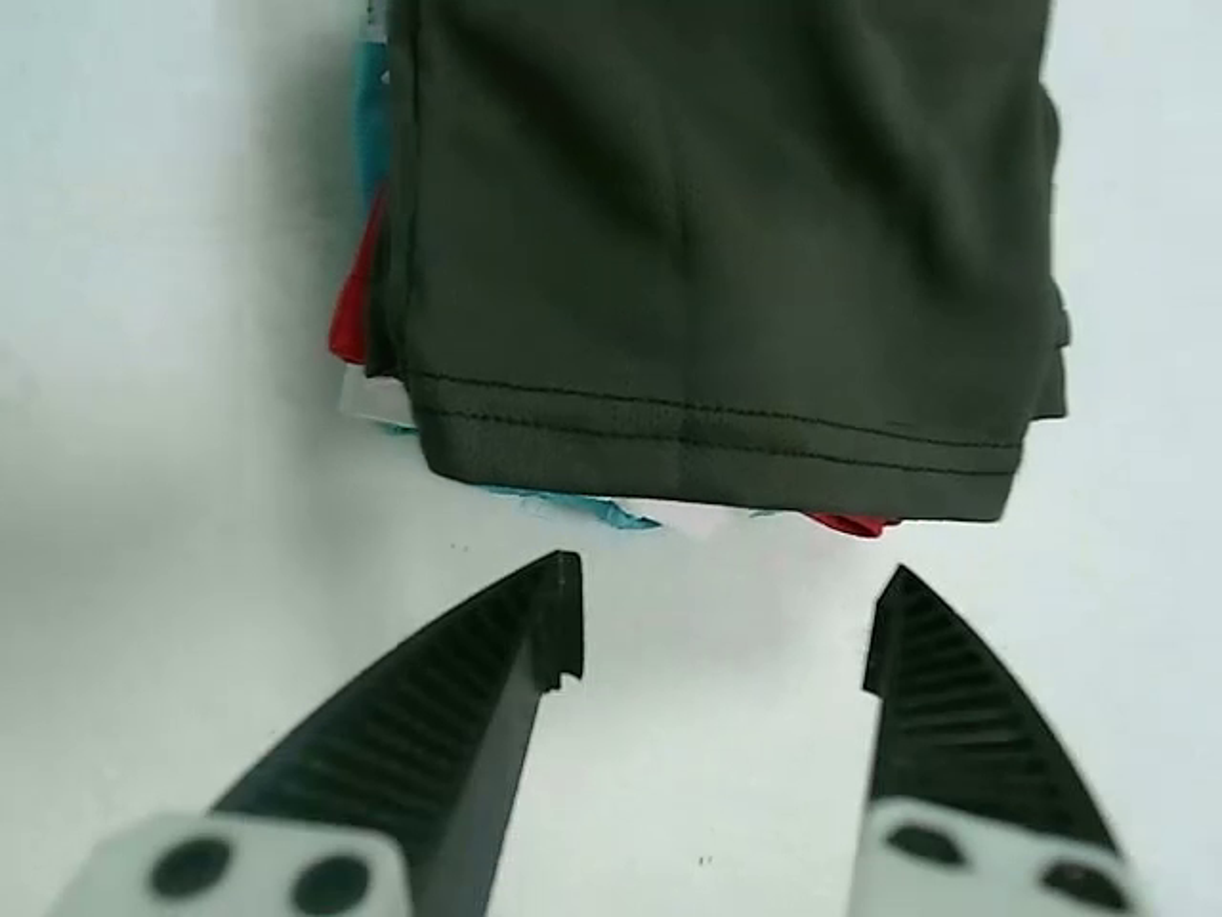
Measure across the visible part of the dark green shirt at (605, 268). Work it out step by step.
Real size: about 15.1 cm
Edges: (354, 268), (1051, 268)
Size in the image = 1051 - 354 = 697 px
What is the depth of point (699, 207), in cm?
15.4
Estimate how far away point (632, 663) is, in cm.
24.0
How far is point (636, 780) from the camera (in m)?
0.238
